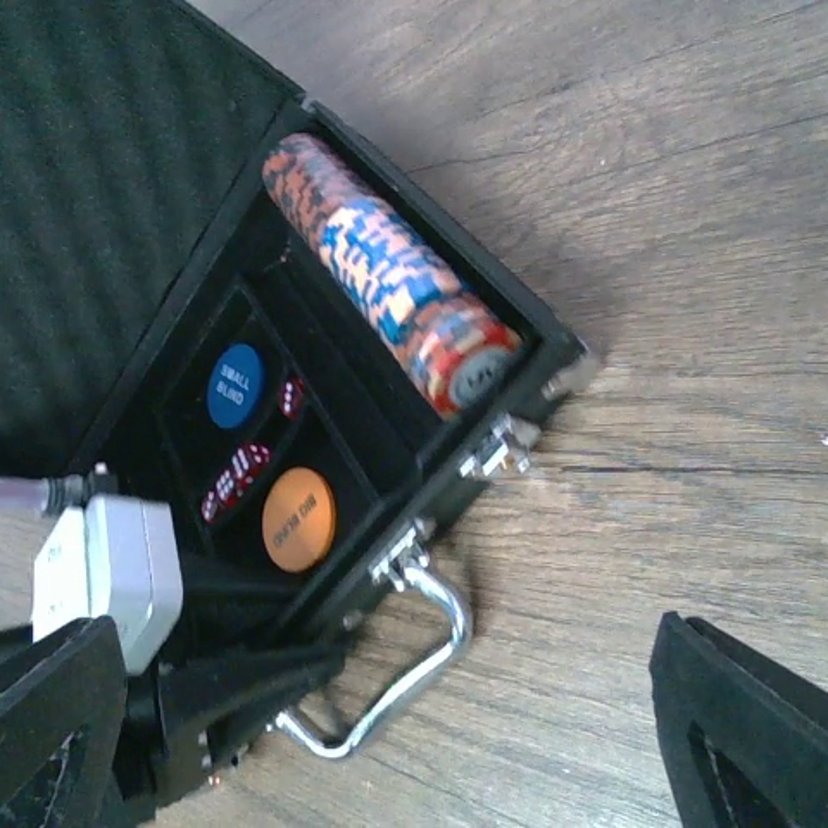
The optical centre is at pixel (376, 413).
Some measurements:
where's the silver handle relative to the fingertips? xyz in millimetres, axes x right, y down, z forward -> (11, 22, 152)
